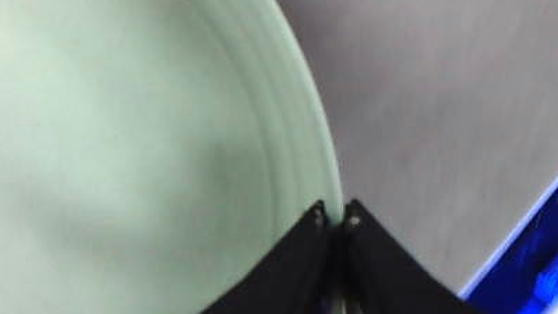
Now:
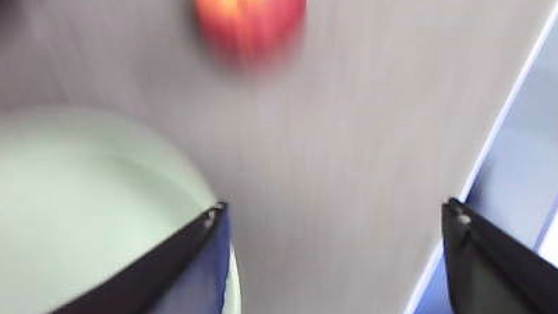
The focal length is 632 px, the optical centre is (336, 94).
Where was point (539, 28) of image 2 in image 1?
out of view
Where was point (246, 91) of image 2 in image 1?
out of view
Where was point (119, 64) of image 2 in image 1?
out of view
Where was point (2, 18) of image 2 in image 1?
out of view
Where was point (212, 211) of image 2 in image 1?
on the gripper
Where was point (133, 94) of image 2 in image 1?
out of view
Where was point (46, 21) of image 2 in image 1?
out of view
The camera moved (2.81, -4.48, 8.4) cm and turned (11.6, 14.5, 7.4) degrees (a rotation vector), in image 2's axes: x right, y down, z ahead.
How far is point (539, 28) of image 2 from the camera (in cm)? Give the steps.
In image 1: out of view, so can't triangulate
Depth by eye ≈ 42.0 cm
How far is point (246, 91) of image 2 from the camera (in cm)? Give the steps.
In image 1: out of view, so can't triangulate
Depth by eye ≈ 38.8 cm
